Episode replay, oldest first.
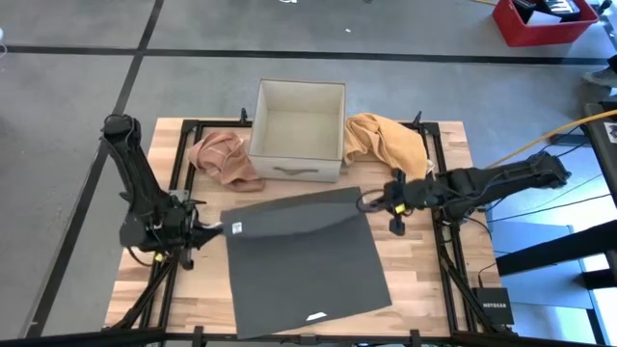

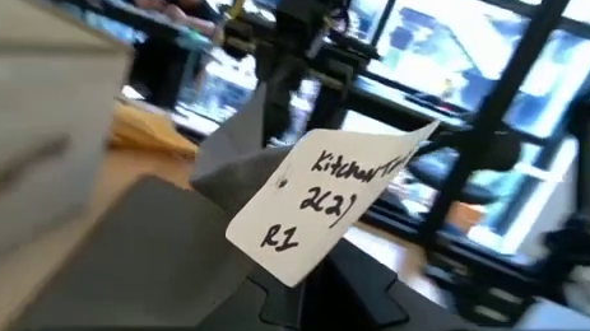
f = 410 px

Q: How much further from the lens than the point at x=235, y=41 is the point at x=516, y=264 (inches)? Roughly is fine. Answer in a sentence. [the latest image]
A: I'd say 13 inches.
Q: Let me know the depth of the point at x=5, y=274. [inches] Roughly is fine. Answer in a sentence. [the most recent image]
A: The camera is 14 inches from the point at x=5, y=274.
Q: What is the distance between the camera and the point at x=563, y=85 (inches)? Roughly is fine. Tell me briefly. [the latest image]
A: Somewhere near 123 inches.
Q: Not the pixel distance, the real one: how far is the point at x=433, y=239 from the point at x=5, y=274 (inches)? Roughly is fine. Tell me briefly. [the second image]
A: Roughly 28 inches.
